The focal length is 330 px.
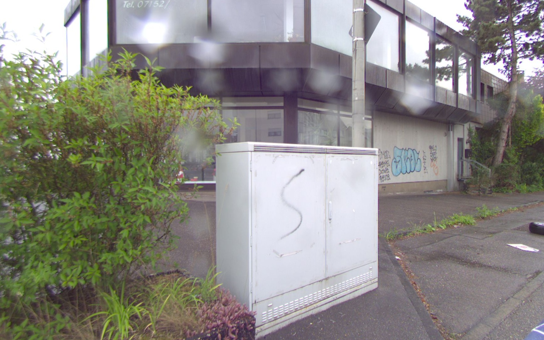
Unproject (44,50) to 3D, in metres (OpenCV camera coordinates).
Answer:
(-1.30, -0.66, 1.90)

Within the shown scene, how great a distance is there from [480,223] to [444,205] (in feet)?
7.81

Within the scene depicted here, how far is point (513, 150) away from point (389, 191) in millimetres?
9750

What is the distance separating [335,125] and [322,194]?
30.1 ft

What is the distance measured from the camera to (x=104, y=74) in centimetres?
216

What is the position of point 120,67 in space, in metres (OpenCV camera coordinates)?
(-0.95, -0.62, 2.08)

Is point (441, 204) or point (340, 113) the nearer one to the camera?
point (441, 204)

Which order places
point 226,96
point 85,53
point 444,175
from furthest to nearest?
point 444,175, point 226,96, point 85,53

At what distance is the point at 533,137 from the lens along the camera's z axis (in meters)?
20.7

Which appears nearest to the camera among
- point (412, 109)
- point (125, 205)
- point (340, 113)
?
point (125, 205)

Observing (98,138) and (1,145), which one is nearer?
(1,145)

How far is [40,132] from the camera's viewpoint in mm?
1751

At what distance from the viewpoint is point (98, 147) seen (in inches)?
71.5

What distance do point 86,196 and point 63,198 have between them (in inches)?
13.7

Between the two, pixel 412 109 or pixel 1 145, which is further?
pixel 412 109

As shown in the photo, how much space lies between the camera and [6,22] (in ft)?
5.78

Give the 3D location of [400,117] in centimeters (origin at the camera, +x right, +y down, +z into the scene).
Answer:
(571, -225, 1455)

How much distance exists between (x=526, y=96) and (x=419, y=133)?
27.8 feet

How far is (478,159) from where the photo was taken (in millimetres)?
19660

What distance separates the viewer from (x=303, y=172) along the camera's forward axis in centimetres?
292

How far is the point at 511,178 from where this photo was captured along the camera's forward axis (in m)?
17.4

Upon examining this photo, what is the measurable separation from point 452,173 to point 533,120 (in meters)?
6.27

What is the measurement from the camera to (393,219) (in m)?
8.08
